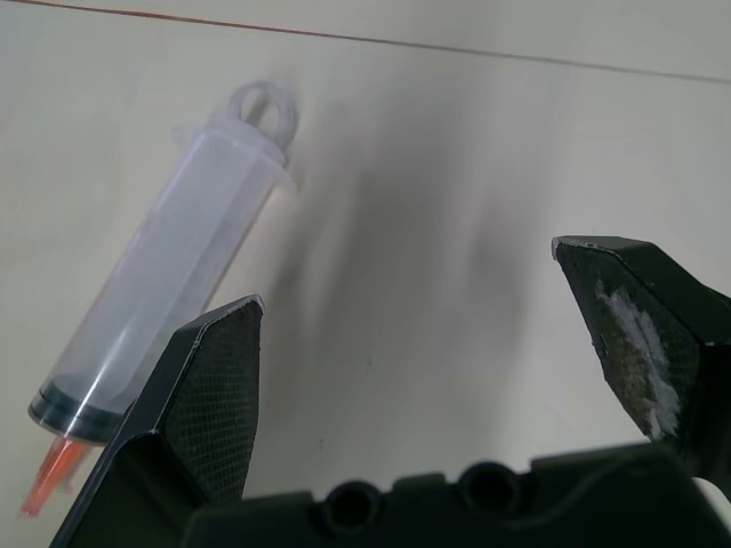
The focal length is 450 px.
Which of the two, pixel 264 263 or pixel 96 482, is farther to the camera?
pixel 264 263

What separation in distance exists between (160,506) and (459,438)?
124 mm

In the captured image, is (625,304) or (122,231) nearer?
(625,304)

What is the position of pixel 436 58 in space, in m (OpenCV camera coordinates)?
(0.040, -0.111, 0.231)

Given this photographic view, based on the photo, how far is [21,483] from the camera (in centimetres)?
16.1

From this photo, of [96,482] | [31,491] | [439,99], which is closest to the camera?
[96,482]

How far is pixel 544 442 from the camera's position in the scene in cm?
16.2

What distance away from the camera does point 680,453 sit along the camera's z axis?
6.4cm

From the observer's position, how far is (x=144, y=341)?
0.177 metres

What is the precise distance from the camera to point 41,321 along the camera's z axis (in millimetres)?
182

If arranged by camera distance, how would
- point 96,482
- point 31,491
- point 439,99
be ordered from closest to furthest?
point 96,482
point 31,491
point 439,99

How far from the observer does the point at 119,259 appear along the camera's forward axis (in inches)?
7.48

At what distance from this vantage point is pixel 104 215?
0.199 meters

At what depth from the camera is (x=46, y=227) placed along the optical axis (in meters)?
0.199

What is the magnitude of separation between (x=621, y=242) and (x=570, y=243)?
1.4 cm

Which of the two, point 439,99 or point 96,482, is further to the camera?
point 439,99

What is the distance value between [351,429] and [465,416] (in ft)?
0.140

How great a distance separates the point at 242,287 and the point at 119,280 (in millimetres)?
51

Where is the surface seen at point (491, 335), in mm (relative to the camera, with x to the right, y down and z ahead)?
(52, 24, 179)

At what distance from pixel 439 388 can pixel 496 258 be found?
0.198 ft

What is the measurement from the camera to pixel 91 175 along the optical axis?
0.679 ft

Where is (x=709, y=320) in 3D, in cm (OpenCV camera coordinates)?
(4.7, 0.6, 6.0)

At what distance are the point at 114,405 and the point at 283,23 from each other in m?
0.205
